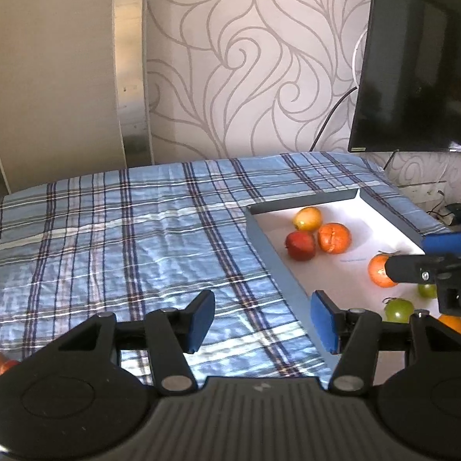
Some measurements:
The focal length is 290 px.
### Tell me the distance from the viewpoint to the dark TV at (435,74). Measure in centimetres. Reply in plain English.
Its depth is about 60.5 cm.

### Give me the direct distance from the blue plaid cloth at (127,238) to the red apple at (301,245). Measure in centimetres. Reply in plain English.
Looks like 21.1 cm.

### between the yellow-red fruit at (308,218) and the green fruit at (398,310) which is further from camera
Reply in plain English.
That's the yellow-red fruit.

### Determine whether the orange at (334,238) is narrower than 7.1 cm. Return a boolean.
True

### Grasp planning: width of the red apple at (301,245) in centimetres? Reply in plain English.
Approximately 3.3 cm.

